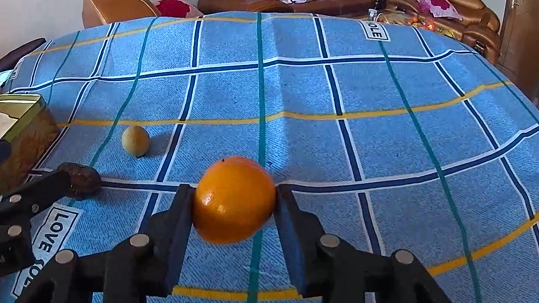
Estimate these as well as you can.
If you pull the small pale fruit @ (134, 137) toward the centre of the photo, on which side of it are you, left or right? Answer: Right.
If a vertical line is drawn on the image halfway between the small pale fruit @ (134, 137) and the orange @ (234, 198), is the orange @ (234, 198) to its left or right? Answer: Right.
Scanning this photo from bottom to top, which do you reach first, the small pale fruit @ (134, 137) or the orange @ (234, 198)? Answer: The orange.
